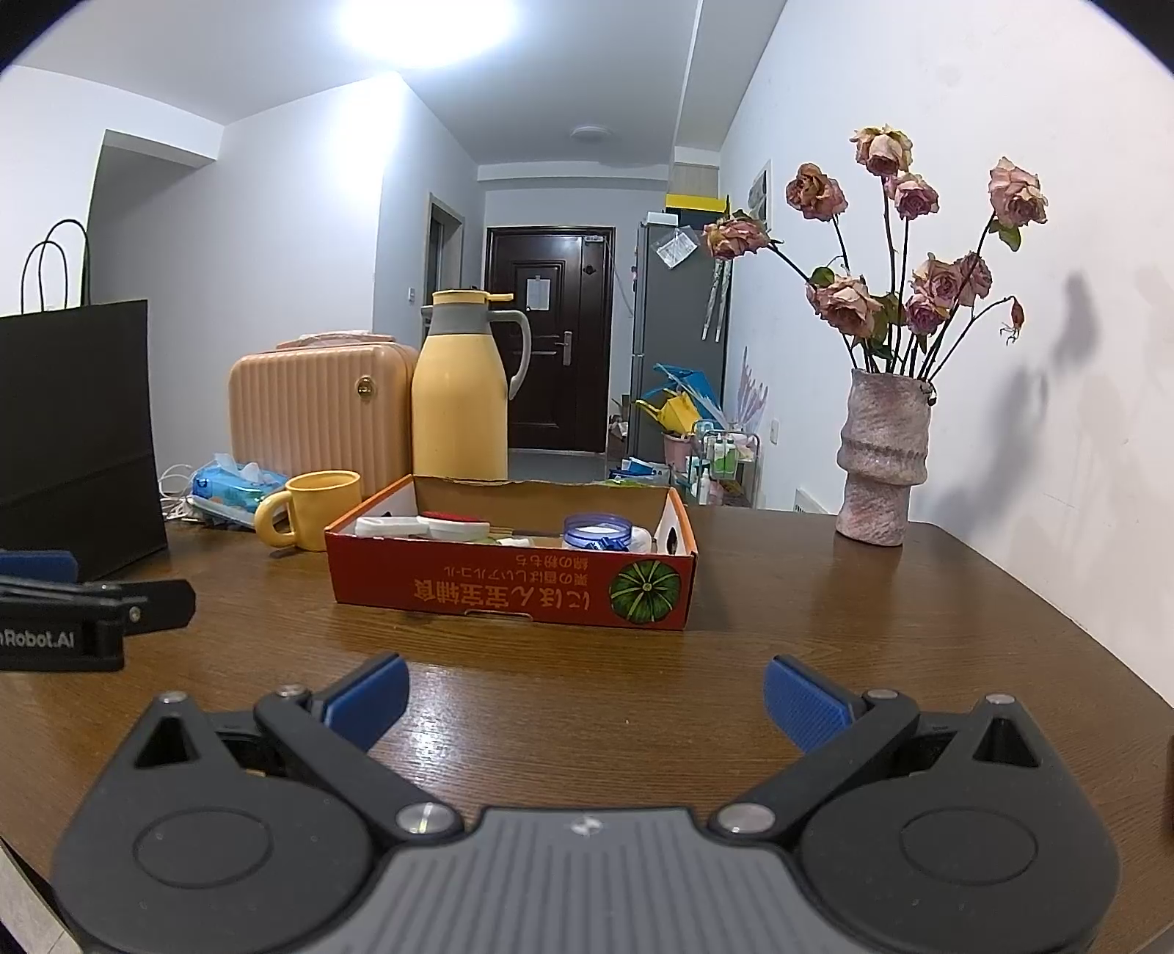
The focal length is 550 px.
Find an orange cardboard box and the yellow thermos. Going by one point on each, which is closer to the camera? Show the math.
Orange cardboard box: at (513, 588), depth ≈ 45.4 cm
Yellow thermos: at (461, 390), depth ≈ 70.5 cm
Comparison: 45.4 < 70.5
Closer to the camera: orange cardboard box
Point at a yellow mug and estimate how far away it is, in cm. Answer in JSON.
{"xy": [311, 511], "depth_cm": 57.6}
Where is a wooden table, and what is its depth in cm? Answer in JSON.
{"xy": [588, 661], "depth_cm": 41.2}
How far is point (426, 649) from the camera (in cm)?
41.5
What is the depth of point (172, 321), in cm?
268.2
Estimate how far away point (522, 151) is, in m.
3.759
